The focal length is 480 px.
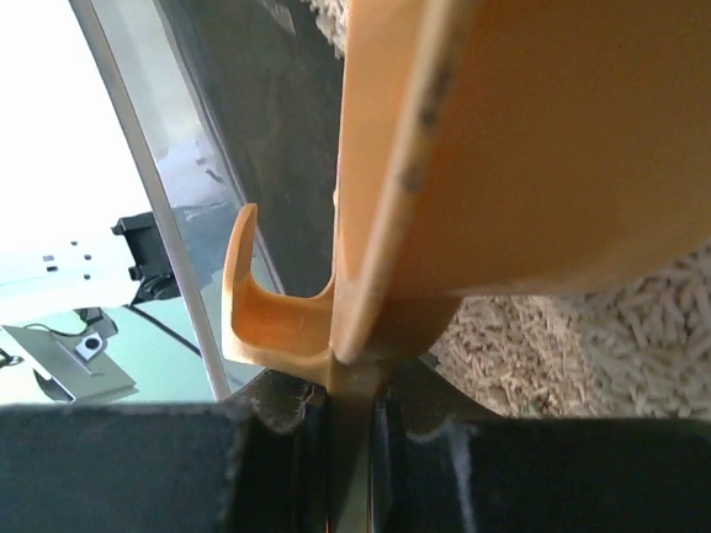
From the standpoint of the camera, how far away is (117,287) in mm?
436

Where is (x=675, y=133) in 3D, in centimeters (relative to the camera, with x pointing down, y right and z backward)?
(-1.6, 3.9, -5.8)

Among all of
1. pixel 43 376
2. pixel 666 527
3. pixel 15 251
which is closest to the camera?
pixel 666 527

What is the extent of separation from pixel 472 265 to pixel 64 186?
80.1 cm

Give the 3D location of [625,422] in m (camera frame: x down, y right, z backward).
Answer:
(0.012, 0.020, -0.035)

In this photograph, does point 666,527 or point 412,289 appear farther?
point 412,289

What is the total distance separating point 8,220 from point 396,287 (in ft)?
2.69

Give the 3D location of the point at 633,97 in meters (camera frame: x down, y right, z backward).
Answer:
(-0.020, 0.033, -0.056)

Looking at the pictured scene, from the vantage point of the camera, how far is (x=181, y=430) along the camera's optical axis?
35 mm

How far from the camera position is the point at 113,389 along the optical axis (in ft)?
3.23

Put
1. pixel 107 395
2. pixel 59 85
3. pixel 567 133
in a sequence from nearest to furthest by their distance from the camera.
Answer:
pixel 567 133 → pixel 59 85 → pixel 107 395

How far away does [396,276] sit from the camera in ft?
0.24

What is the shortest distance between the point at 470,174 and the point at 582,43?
0.02 metres

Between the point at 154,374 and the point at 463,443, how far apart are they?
50.59 inches

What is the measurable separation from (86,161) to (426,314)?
77.0 cm

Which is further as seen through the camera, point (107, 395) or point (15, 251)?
point (107, 395)

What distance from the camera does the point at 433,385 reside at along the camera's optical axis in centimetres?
9.1

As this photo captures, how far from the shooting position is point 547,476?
0.03 m

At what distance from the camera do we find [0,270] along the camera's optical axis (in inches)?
15.02

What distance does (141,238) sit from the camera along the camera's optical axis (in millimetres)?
454

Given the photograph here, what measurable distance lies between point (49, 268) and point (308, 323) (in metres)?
0.38

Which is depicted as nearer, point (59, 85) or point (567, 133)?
point (567, 133)

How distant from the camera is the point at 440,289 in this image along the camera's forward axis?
7.7 cm
